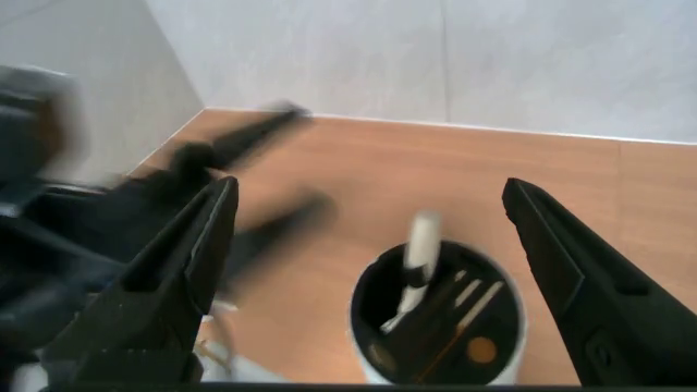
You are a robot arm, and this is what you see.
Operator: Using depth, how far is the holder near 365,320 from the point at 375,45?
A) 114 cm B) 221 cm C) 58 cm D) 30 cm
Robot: C
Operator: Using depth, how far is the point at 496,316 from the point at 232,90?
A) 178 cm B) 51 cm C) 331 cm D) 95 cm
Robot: D
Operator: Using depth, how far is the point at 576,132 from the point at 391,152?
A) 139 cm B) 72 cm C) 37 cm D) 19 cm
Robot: C
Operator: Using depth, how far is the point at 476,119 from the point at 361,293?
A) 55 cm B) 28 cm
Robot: A
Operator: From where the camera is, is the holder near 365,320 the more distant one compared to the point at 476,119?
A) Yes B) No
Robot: B
